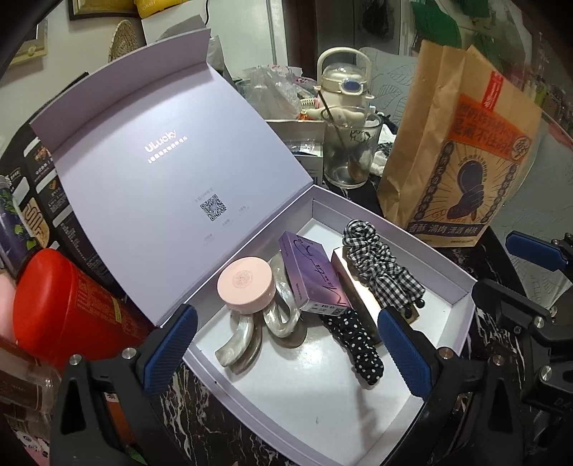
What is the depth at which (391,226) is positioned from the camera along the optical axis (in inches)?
8.15

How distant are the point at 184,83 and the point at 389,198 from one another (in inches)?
11.51

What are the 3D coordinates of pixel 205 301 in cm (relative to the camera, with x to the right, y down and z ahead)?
(-7.6, 5.6, 19.5)

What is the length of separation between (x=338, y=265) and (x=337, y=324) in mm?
58

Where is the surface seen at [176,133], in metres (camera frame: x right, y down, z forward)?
(-0.108, -0.109, 0.180)

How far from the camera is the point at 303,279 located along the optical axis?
0.584 ft

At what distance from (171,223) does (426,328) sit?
0.28 m

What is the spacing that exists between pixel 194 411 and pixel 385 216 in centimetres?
32.7

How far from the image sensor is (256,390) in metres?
0.17

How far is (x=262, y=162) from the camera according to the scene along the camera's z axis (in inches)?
8.62

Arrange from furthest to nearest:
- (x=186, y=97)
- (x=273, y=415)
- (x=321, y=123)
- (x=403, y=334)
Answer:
1. (x=321, y=123)
2. (x=186, y=97)
3. (x=273, y=415)
4. (x=403, y=334)

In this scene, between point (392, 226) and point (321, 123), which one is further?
point (321, 123)

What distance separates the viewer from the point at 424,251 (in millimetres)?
193

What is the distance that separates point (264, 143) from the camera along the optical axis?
222 millimetres

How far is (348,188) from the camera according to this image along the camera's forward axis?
0.32 metres

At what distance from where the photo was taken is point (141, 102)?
16.3 centimetres

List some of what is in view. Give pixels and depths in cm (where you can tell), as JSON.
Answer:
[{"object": "spoon", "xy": [355, 168], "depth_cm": 29.4}, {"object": "cream kettle", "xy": [343, 86], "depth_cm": 27.5}, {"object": "dotted black scrunchie", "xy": [358, 344], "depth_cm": 17.2}, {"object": "brown paper bag", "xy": [462, 154], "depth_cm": 14.1}, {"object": "red tin", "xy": [68, 308]}, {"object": "gold flat box", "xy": [352, 283], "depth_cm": 19.1}]

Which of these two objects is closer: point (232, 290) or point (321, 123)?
point (232, 290)
